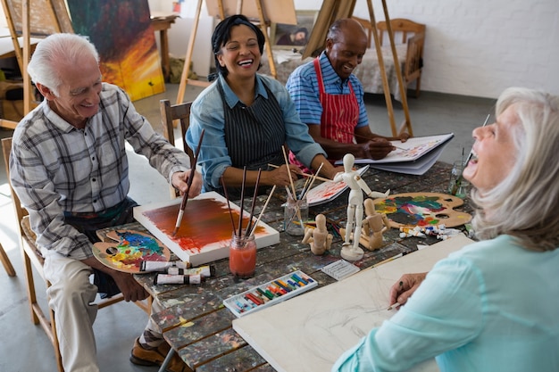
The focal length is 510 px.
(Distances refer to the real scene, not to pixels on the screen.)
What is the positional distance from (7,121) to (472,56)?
5.61 meters

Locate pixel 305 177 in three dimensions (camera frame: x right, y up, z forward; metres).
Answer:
(0.11, 0.04, 2.23)

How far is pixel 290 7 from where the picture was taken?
4445 millimetres

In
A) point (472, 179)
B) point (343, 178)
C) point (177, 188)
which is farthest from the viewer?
point (177, 188)

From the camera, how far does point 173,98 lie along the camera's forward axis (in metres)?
6.66

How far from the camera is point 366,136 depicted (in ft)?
9.81

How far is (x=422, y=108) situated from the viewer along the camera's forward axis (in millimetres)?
6684

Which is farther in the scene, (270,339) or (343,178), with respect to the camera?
(343,178)

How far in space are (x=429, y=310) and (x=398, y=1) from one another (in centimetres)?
700

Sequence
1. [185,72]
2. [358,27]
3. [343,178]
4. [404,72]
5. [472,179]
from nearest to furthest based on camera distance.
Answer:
[472,179]
[343,178]
[358,27]
[185,72]
[404,72]

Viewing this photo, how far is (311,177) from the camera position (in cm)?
196

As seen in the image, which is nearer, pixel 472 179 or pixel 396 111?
pixel 472 179

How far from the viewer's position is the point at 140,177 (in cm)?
427

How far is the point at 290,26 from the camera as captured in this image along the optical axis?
7.50 m

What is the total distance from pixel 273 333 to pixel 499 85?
254 inches

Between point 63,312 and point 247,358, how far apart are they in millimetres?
937

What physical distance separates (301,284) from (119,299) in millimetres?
1227

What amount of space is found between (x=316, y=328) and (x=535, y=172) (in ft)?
1.98

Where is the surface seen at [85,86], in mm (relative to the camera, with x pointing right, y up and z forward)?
(-704, 359, 1858)

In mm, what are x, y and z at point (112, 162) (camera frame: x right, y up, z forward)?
(-685, 95, 2107)

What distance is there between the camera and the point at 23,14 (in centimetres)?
328

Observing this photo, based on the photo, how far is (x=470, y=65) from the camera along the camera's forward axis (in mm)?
6797
